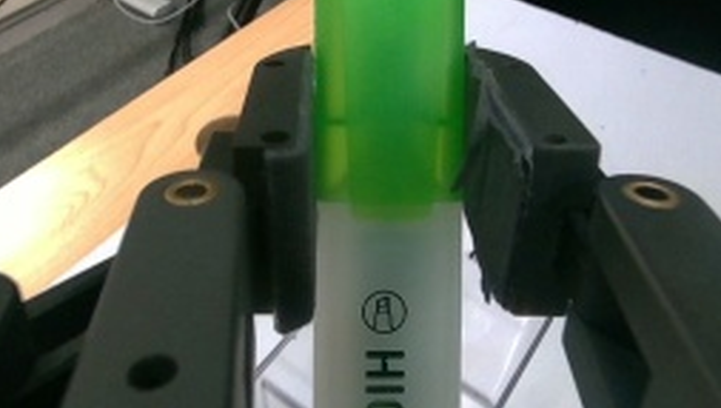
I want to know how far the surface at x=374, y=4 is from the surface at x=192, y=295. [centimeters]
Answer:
5.9 centimeters.
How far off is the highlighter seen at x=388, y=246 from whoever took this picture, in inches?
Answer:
4.2 inches.
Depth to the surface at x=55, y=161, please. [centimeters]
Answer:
39.3 centimeters.
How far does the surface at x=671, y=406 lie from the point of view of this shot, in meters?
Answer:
0.062 meters.
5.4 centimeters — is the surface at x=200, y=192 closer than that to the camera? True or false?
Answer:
False.
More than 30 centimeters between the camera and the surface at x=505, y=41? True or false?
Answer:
True.
